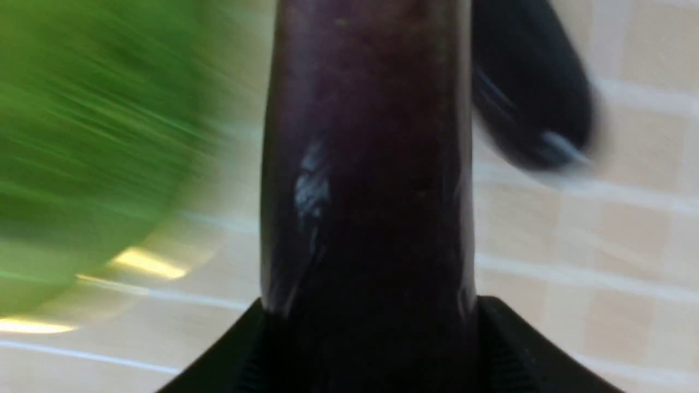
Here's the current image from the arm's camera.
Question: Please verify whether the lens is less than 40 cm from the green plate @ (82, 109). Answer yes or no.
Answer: yes

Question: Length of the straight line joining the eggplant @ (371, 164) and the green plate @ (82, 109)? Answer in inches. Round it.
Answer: roughly 5 in

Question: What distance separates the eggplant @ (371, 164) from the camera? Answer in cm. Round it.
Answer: roughly 9 cm

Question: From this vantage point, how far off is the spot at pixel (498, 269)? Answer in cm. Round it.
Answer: roughly 22 cm

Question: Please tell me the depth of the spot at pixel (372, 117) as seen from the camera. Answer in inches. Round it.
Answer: roughly 3 in

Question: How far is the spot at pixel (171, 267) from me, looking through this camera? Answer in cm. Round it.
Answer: roughly 20 cm

